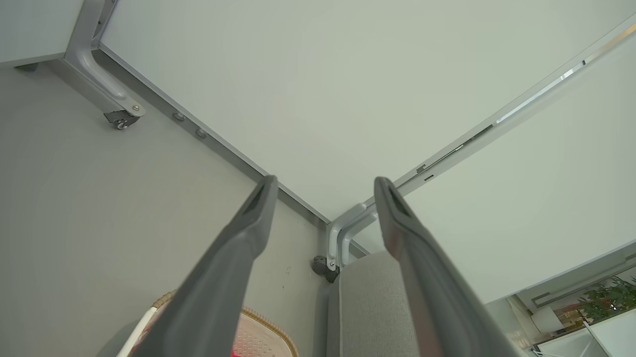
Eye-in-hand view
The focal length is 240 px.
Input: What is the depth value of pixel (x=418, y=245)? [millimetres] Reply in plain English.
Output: The range from the camera to pixel (x=418, y=245) is 71 mm.
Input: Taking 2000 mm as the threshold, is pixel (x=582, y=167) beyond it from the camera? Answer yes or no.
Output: no
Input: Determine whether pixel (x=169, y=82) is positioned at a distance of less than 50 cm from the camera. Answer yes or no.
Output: no
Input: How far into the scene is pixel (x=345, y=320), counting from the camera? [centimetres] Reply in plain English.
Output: Pixel (x=345, y=320) sits 62.6 cm from the camera.
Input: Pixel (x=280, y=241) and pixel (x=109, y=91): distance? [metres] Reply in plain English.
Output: The actual distance between pixel (x=280, y=241) and pixel (x=109, y=91) is close to 0.629 m.
